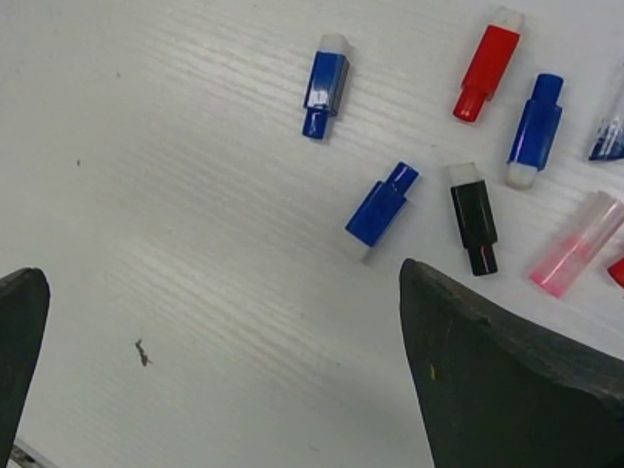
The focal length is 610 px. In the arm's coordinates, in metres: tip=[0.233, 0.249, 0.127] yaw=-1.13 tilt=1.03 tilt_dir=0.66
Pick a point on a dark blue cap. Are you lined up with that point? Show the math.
Dark blue cap: pixel (385, 200)
Where the gripper would land, going straight down: (318, 275)
Offset right in the picture ~ 0.029 m
Offset up in the picture ~ 0.027 m
Picture right, in the arm's axes = (cos(yaw), sin(yaw)) = (cos(-1.13), sin(-1.13)) = (0.427, -0.904)
Picture up, in the arm's axes = (-sin(yaw), cos(yaw)) = (0.904, 0.427)
Move = offset right * picture right + offset up * picture up = 0.029 * (0.427, -0.904) + 0.027 * (0.904, 0.427) = (0.037, -0.015) m
Target = tip + move = (0.233, 0.249) + (0.037, -0.015) = (0.270, 0.234) m
Length of the move = sqrt(0.037**2 + (-0.015)**2) = 0.040 m
Lined up (within 0.02 m)? 0.040 >= 0.02, so no
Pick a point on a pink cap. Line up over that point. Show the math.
Pink cap: pixel (601, 215)
Where the gripper would land, going straight down: (318, 275)
Offset right in the picture ~ 0.101 m
Offset up in the picture ~ 0.019 m
Picture right, in the arm's axes = (cos(yaw), sin(yaw)) = (cos(-1.13), sin(-1.13)) = (0.427, -0.904)
Picture up, in the arm's axes = (-sin(yaw), cos(yaw)) = (0.904, 0.427)
Move = offset right * picture right + offset up * picture up = 0.101 * (0.427, -0.904) + 0.019 * (0.904, 0.427) = (0.060, -0.083) m
Target = tip + move = (0.233, 0.249) + (0.060, -0.083) = (0.293, 0.166) m
Length of the move = sqrt(0.060**2 + (-0.083)**2) = 0.102 m
Lined up already (within 0.02 m)? 0.102 >= 0.02, so no
